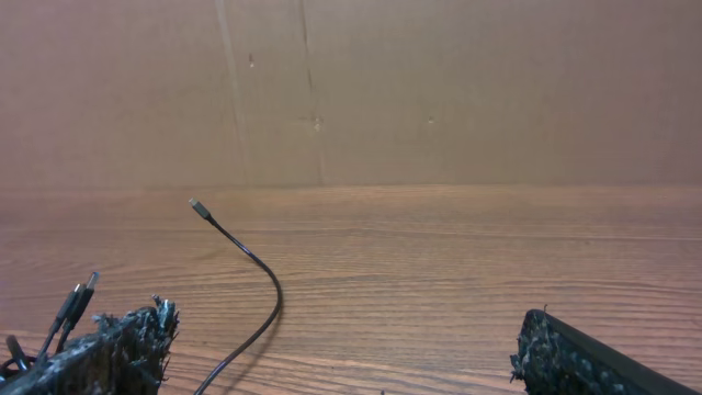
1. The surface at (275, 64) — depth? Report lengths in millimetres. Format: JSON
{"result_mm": 588}
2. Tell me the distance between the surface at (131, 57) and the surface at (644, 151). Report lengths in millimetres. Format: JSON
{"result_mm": 865}
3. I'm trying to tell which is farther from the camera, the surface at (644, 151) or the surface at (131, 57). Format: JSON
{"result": "surface at (131, 57)"}
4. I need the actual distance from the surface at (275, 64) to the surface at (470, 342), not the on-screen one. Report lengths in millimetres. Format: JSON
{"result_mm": 498}
